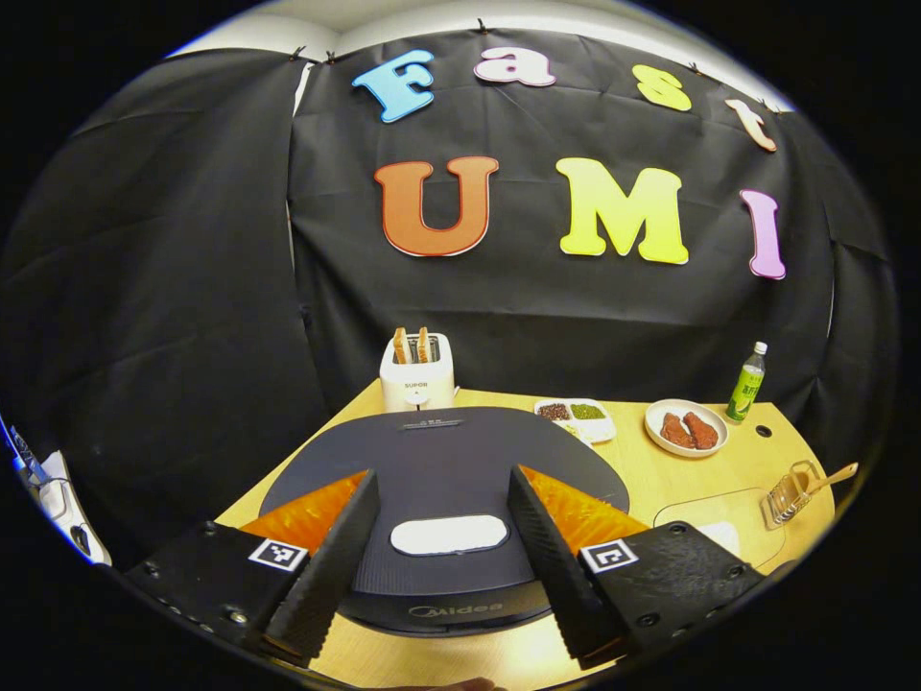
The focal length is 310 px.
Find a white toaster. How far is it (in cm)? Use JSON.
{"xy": [416, 385], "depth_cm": 47.4}
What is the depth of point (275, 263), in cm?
72.6
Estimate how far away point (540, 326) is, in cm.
69.9
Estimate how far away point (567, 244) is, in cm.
62.3
